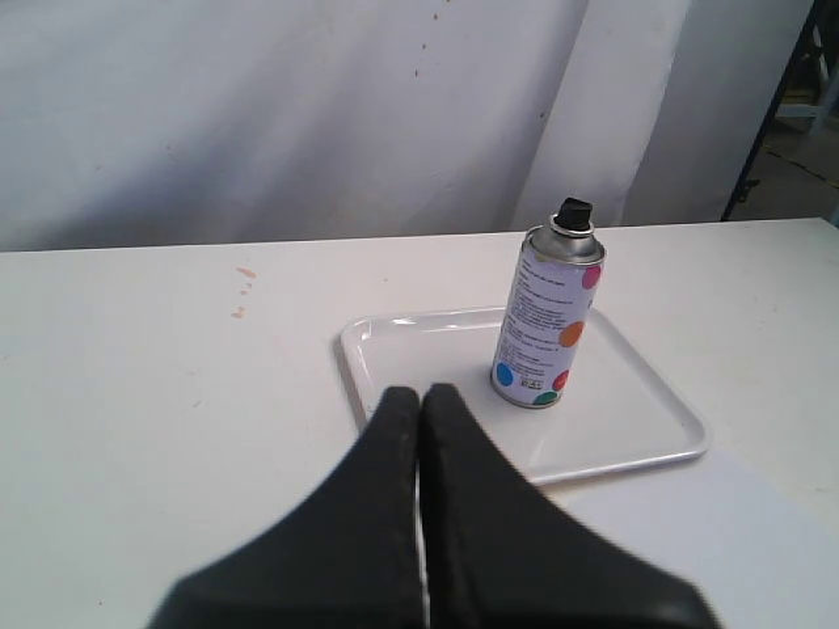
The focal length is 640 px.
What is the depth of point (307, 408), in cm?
50.7
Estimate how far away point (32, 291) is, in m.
0.588
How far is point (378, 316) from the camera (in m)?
0.611
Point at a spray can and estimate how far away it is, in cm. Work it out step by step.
Position in the image: (548, 324)
Endpoints: (510, 293), (589, 313)
Size in the image = √((589 - 510)² + (313 - 293)²) = 81 px
Physical size ≈ 6.1 cm
Distance = focal length · physical size / size in the image = 640 · 6.1 / 81 = 48.2 cm
